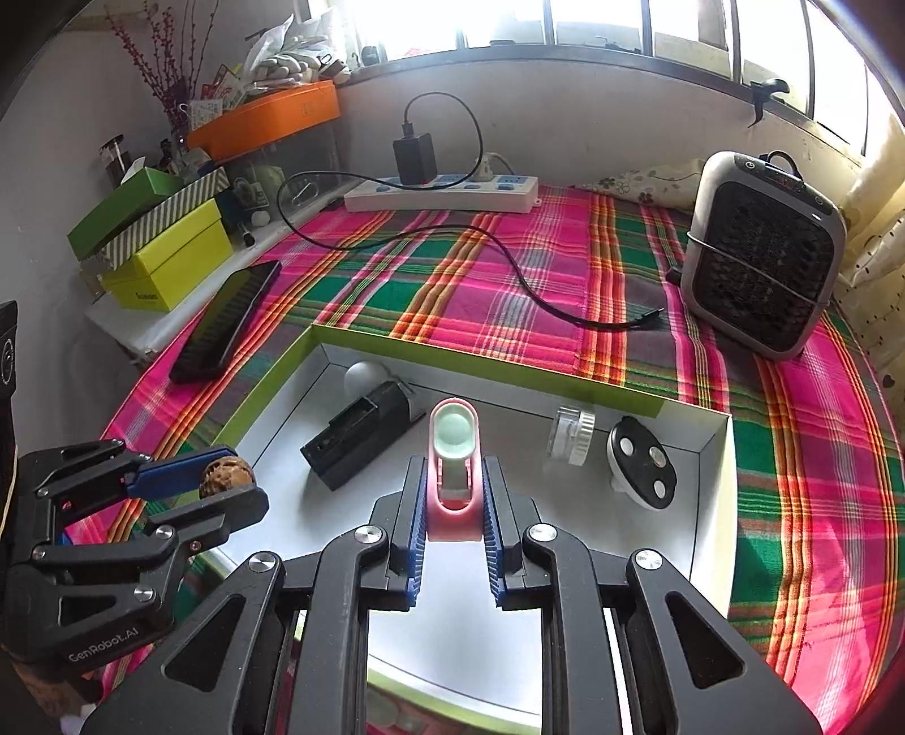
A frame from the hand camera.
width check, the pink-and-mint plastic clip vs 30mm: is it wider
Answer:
No.
